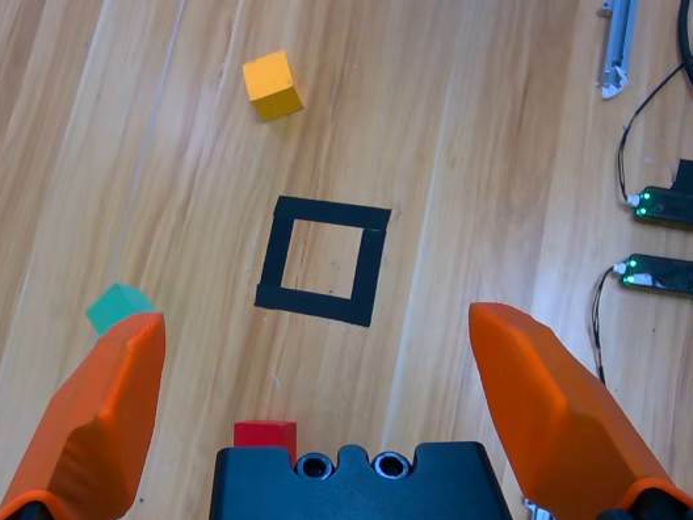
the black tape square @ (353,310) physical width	10.0 centimeters
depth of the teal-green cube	45.0 centimeters
